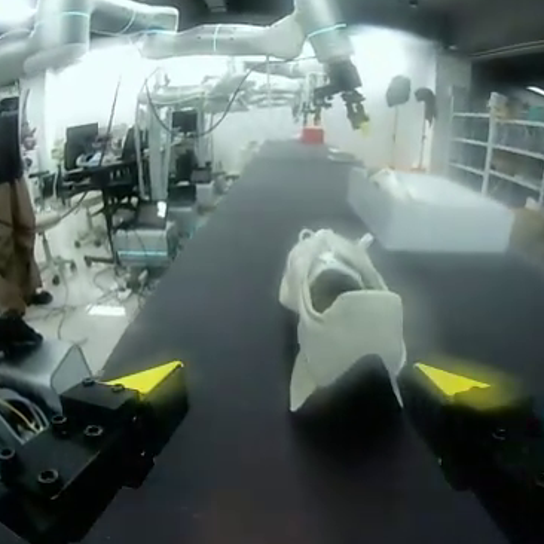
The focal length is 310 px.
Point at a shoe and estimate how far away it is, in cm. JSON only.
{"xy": [363, 329], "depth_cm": 19.9}
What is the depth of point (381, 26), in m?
3.755
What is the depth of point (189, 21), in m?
3.436
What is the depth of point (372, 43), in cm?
389.9
